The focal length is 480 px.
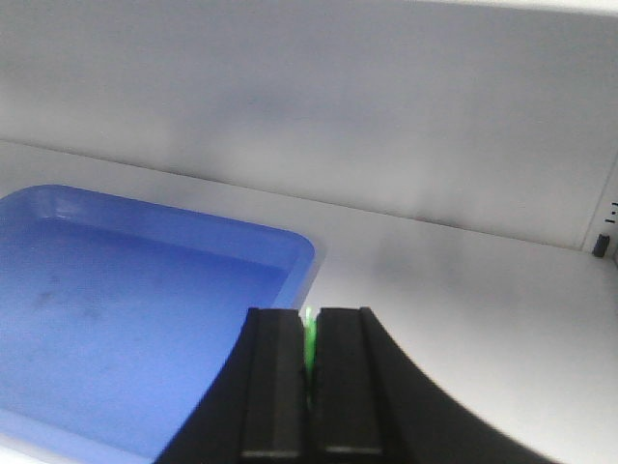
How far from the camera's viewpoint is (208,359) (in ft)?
1.166

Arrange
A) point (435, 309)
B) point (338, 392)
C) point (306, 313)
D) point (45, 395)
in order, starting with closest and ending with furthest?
point (338, 392) → point (45, 395) → point (306, 313) → point (435, 309)

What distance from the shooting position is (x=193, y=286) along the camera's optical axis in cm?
42.8

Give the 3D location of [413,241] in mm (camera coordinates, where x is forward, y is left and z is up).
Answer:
(528, -117, -26)

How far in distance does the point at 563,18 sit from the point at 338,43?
21.6cm

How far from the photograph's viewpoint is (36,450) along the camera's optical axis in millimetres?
283

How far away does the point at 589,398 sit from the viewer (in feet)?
1.150

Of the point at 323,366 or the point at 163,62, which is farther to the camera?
the point at 163,62

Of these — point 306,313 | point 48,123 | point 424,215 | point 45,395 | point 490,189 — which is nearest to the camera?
point 45,395

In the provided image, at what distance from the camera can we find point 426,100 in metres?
0.513

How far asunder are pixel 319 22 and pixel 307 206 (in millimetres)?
208

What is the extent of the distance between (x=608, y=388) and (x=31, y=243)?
1.704ft

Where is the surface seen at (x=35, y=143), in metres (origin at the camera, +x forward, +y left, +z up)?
(0.694, 0.393, 0.107)

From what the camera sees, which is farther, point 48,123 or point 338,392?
point 48,123

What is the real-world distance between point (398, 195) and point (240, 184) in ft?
0.674

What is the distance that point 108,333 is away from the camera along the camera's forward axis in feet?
1.219

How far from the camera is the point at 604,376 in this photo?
0.370 m

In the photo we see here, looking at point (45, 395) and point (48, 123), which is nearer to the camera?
point (45, 395)

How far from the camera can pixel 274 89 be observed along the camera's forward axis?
0.556 m

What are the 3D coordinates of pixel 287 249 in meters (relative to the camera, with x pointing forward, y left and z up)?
(0.457, 0.020, -0.031)

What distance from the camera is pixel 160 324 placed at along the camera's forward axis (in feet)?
1.261

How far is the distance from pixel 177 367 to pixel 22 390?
10.0cm

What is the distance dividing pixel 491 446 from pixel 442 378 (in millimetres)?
315
